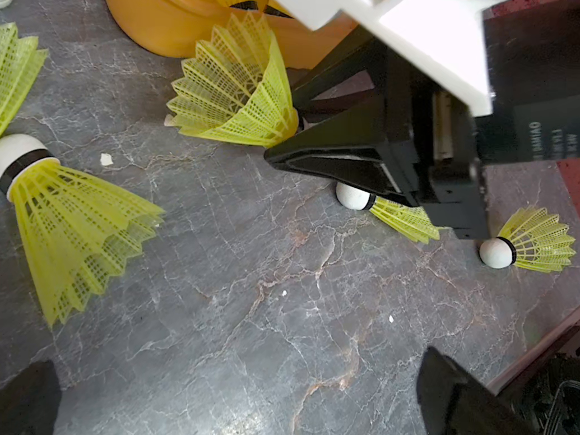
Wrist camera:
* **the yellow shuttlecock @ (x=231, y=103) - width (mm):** 60
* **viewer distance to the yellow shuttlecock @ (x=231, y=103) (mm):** 193
